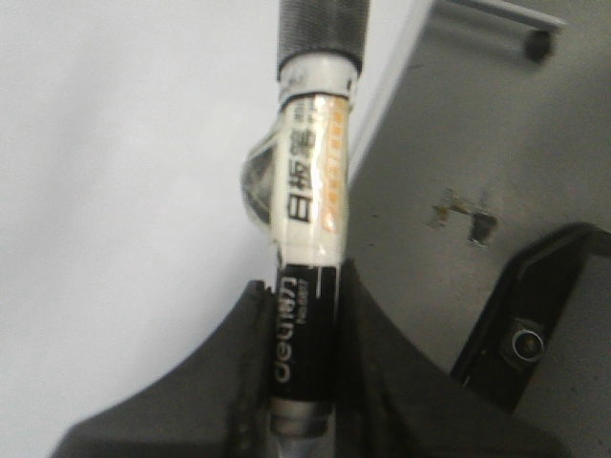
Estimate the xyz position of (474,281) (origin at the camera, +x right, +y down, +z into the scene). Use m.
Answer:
(0.354, 0.154, 0.988)

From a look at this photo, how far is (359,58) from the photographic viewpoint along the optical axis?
0.402ft

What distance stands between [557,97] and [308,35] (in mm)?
1075

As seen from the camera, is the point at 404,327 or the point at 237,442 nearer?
the point at 237,442

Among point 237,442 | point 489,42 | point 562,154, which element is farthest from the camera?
point 489,42

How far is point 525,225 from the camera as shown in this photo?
0.985 m

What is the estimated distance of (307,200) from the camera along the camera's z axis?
115 millimetres

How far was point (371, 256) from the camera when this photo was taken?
104.1cm

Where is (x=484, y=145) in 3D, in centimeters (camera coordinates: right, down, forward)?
(39.2, -13.7, 103.6)

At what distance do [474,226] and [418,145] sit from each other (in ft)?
0.714

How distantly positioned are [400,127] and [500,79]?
0.243 meters

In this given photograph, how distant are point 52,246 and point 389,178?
0.839 meters

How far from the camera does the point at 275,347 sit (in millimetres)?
111

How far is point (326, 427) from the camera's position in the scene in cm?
10.9

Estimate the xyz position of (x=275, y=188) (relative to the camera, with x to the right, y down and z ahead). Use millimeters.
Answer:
(-8, -5, 118)

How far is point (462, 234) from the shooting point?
1.009m

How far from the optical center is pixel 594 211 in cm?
96.1

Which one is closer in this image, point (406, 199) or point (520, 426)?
point (520, 426)

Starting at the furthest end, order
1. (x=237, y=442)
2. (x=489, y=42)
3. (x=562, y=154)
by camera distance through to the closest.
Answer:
(x=489, y=42)
(x=562, y=154)
(x=237, y=442)

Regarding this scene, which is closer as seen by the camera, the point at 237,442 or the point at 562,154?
the point at 237,442

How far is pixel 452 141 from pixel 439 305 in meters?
0.363

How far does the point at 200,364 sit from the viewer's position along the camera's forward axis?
0.084m

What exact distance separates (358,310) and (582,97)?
1111 mm
